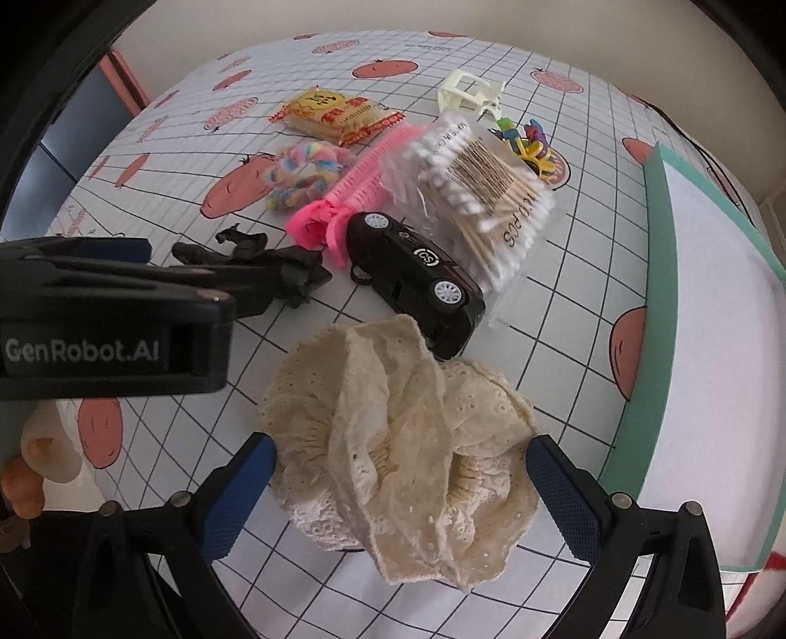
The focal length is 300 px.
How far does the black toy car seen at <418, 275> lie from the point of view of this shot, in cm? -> Roughly 10.9 centimetres.
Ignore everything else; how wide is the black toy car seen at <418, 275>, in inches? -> Roughly 1.3 inches.
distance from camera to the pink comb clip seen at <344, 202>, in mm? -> Its depth is about 133 millimetres.
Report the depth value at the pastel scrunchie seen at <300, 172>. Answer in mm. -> Its depth is about 133 millimetres.
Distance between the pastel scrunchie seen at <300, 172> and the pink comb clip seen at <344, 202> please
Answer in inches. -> About 1.3 inches apart.
